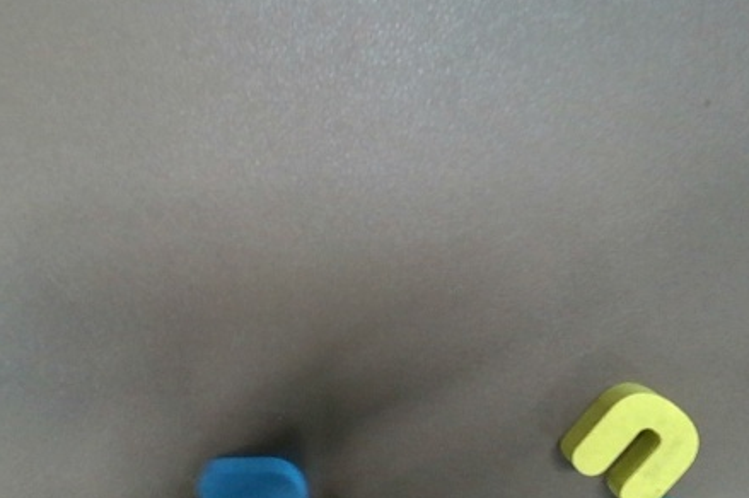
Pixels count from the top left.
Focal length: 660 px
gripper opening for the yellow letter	2.5 centimetres
